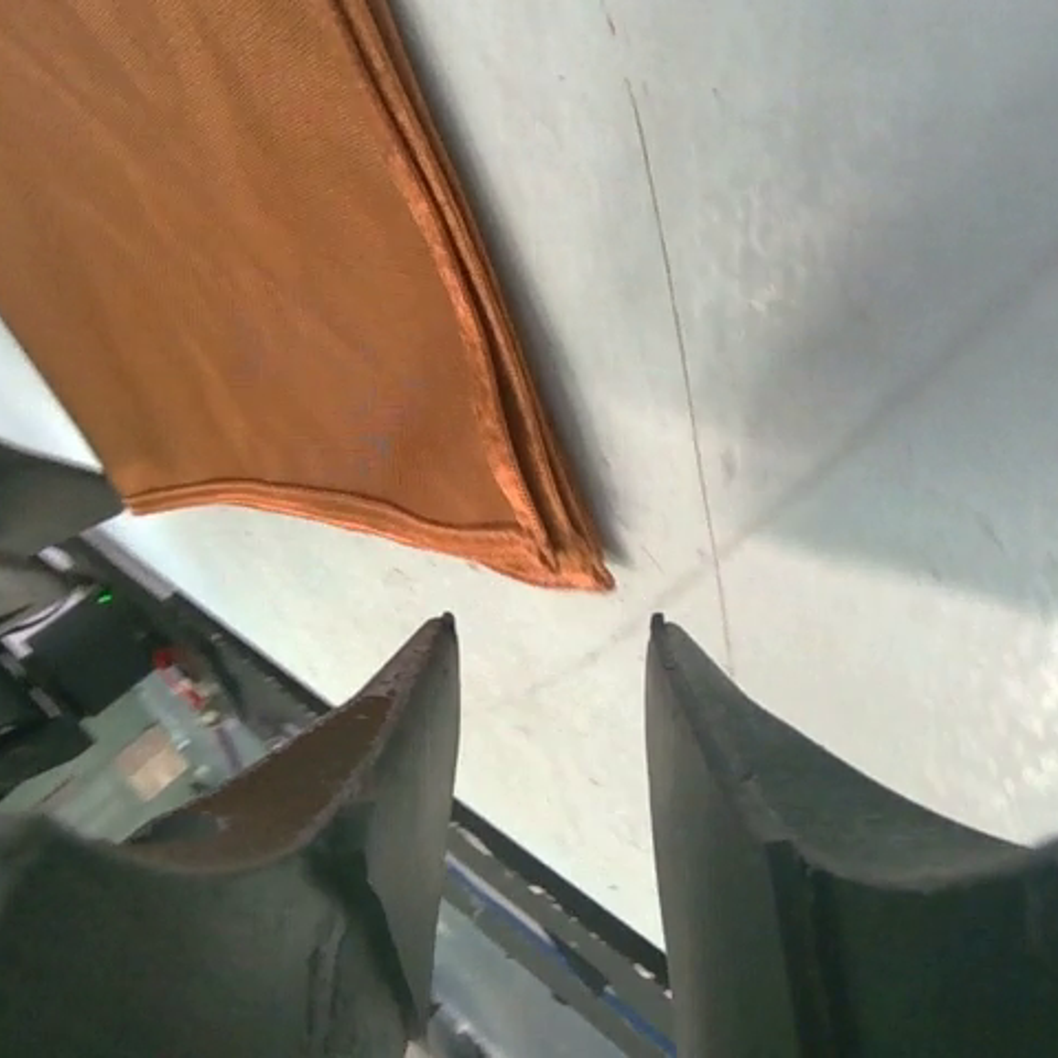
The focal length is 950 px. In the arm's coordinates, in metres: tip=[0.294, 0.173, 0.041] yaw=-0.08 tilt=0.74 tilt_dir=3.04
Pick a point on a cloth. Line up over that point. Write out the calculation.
Cloth: pixel (166, 155)
Going straight down, the gripper lands at: (675, 522)
Error right in the image: about -0.134 m
Error up in the image: about 0.021 m
Image right, in the arm's axes = (cos(yaw), sin(yaw)) = (cos(-0.08), sin(-0.08)) = (0.997, -0.080)
Image up, in the arm's axes = (-sin(yaw), cos(yaw)) = (0.080, 0.997)
Move = error right * image right + error up * image up = -0.134 * (0.997, -0.080) + 0.021 * (0.080, 0.997) = (-0.132, 0.032) m
Goal = tip + move = (0.294, 0.173) + (-0.132, 0.032) = (0.162, 0.205) m
Length of the move = sqrt((-0.132)^2 + 0.032^2) = 0.136 m
Already lined up (within 0.02 m)? 0.136 >= 0.02, so no
